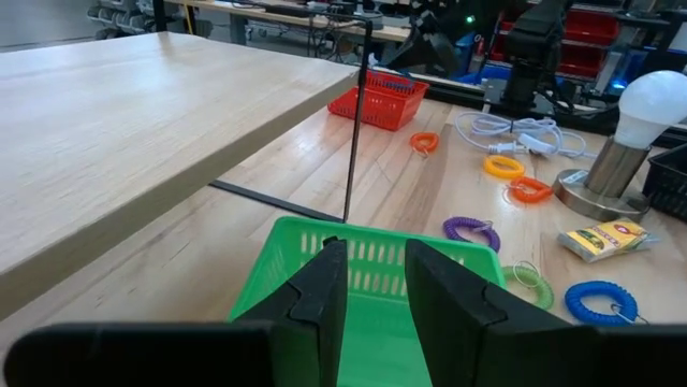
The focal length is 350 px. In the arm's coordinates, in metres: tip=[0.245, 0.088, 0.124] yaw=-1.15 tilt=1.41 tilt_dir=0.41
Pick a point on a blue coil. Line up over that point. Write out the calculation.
Blue coil: pixel (595, 288)
Where the gripper would land: below the picture
Offset right in the picture ≈ 0.208 m
Offset up in the picture ≈ 0.128 m
Picture right, in the arm's axes = (cos(yaw), sin(yaw)) = (cos(-1.15), sin(-1.15)) = (0.408, -0.913)
Picture up, in the arm's axes = (-sin(yaw), cos(yaw)) = (0.913, 0.408)
Move = offset right × picture right + offset up × picture up = 0.208 × (0.408, -0.913) + 0.128 × (0.913, 0.408) = (0.202, -0.138) m
New position = tip + move = (0.245, 0.088) + (0.202, -0.138) = (0.447, -0.050) m
Length of the move = √(0.202² + (-0.138)²) = 0.245 m
Lined up before moving (within 0.02 m)? 0.245 ≥ 0.02, so no
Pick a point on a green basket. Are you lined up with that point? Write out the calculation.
Green basket: pixel (382, 359)
Where the gripper would land: below the picture
Offset right in the picture ≈ 0.022 m
Offset up in the picture ≈ 0.062 m
Picture right, in the arm's axes = (cos(yaw), sin(yaw)) = (cos(-1.15), sin(-1.15)) = (0.408, -0.913)
Picture up, in the arm's axes = (-sin(yaw), cos(yaw)) = (0.913, 0.408)
Move = offset right × picture right + offset up × picture up = 0.022 × (0.408, -0.913) + 0.062 × (0.913, 0.408) = (0.066, 0.005) m
New position = tip + move = (0.245, 0.088) + (0.066, 0.005) = (0.311, 0.093) m
Length of the move = √(0.066² + 0.005²) = 0.066 m
Lined up (within 0.02 m)? 0.066 ≥ 0.02, so no
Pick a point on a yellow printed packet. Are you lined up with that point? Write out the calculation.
Yellow printed packet: pixel (618, 237)
Where the gripper would land: below the picture
Offset right in the picture ≈ 0.260 m
Offset up in the picture ≈ 0.185 m
Picture right, in the arm's axes = (cos(yaw), sin(yaw)) = (cos(-1.15), sin(-1.15)) = (0.408, -0.913)
Picture up, in the arm's axes = (-sin(yaw), cos(yaw)) = (0.913, 0.408)
Move = offset right × picture right + offset up × picture up = 0.260 × (0.408, -0.913) + 0.185 × (0.913, 0.408) = (0.275, -0.162) m
New position = tip + move = (0.245, 0.088) + (0.275, -0.162) = (0.520, -0.074) m
Length of the move = √(0.275² + (-0.162)²) = 0.319 m
Lined up (within 0.02 m)? 0.319 ≥ 0.02, so no
